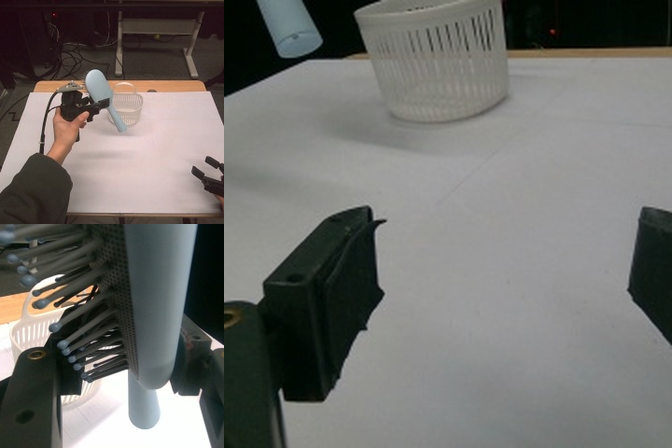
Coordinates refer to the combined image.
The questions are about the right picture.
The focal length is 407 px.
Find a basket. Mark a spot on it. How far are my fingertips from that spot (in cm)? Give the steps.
Where the fingertips would meet: at (503, 247), depth ≈ 11.2 cm
Basket: at (437, 56), depth ≈ 32.3 cm
Ahead = object depth - fingertip depth = 32.3 - 11.2 = 21.1 cm
Right of the fingertips ≈ -3.6 cm
Down from the fingertips ≈ -13.9 cm
Total distance = √(ahead² + right² + down²) = √(21.1² + (-3.6)² + (-13.9)²) = 25.5 cm
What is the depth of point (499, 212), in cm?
24.1
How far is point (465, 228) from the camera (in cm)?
23.4
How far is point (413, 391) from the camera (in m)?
0.16
